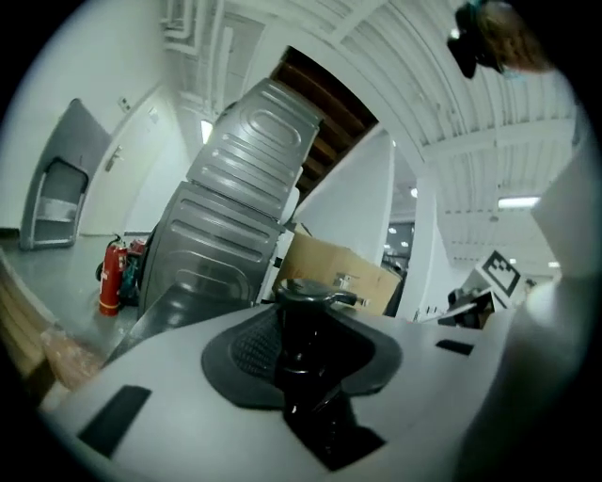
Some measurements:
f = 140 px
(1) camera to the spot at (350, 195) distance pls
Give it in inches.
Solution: Estimated at 61 inches.
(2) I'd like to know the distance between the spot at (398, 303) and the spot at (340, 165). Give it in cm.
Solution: That's roughly 194 centimeters.
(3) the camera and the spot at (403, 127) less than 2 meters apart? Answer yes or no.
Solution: yes
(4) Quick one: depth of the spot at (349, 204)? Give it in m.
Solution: 1.51 meters.
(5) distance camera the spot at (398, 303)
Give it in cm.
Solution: Roughly 141 centimeters from the viewpoint.
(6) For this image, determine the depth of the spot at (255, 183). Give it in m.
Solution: Roughly 0.62 meters.
